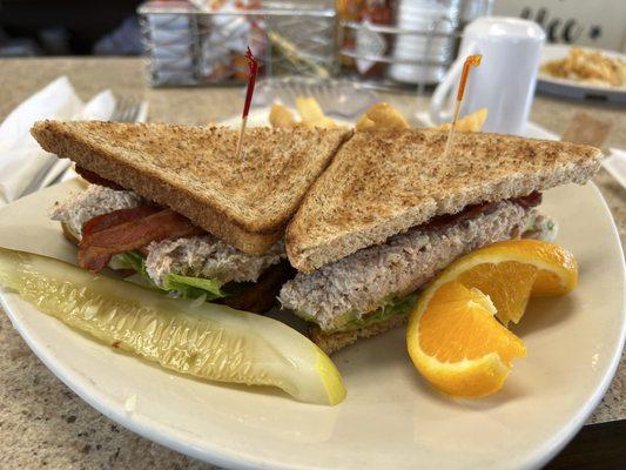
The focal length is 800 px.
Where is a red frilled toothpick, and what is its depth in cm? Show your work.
Location: (248, 96)
Endpoints: (237, 158), (249, 48)
Span in pixels = sqrt((249 - 237)^2 + (158 - 48)^2) = 111 px
Physical span ≈ 4.8 cm
Depth = focal length * physical span / span in pixels = 800 * 4.8 / 111 = 34.6 cm
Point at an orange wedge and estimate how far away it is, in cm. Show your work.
Location: (475, 308)
Endpoints: (424, 376), (549, 243)
Span in pixels = sqrt((549 - 424)^2 + (376 - 243)^2) = 183 px
Physical span ≈ 7.2 cm
Depth = focal length * physical span / span in pixels = 800 * 7.2 / 183 = 31.5 cm
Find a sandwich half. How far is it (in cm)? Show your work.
Location: (414, 221)
Endpoints: (280, 294), (594, 148)
Span in pixels = sqrt((594 - 280)^2 + (294 - 148)^2) = 346 px
Physical span ≈ 15.2 cm
Depth = focal length * physical span / span in pixels = 800 * 15.2 / 346 = 35.1 cm
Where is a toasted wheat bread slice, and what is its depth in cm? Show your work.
Location: (203, 170)
Endpoints: (32, 133), (307, 187)
Span in pixels = sqrt((307 - 32)^2 + (187 - 133)^2) = 280 px
Physical span ≈ 12.8 cm
Depth = focal length * physical span / span in pixels = 800 * 12.8 / 280 = 36.6 cm
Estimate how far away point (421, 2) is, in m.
0.638
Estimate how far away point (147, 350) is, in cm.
30.4
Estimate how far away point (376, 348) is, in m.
0.337
